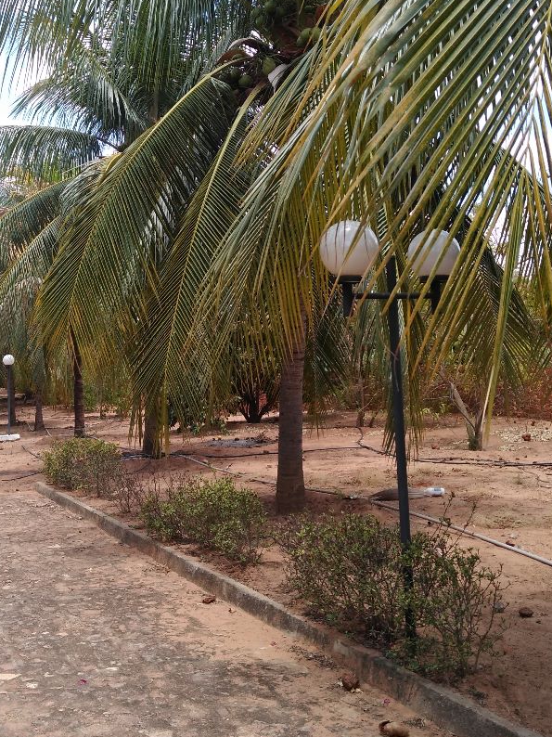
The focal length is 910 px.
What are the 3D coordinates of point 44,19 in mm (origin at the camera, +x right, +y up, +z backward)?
(-1855, 2800, -7093)

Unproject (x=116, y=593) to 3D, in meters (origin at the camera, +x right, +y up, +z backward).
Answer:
(-1.16, -1.63, -6.63)

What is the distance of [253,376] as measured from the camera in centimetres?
1483

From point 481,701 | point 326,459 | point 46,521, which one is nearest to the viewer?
point 481,701

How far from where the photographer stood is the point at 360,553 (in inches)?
202

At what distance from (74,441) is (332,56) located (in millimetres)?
11836

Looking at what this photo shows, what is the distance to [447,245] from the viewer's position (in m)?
1.45

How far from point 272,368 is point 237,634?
14.0ft

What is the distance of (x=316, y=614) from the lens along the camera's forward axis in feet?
17.8

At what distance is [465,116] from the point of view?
150 cm

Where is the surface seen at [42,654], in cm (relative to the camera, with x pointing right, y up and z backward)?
(-133, -162, -517)

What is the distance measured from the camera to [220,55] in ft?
24.9

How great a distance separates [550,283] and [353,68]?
0.54m

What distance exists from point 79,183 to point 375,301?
7.36 metres

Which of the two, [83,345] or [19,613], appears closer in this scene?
[19,613]

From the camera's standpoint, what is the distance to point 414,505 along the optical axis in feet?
28.7

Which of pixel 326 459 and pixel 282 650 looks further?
pixel 326 459

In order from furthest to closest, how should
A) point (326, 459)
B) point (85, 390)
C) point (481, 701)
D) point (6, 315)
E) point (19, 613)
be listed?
point (85, 390) > point (6, 315) > point (326, 459) > point (19, 613) > point (481, 701)

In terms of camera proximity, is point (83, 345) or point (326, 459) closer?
point (83, 345)

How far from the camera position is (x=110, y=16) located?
7225 mm

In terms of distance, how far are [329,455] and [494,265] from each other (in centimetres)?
645

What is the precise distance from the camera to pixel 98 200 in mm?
7578

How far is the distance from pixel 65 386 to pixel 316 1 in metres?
18.4
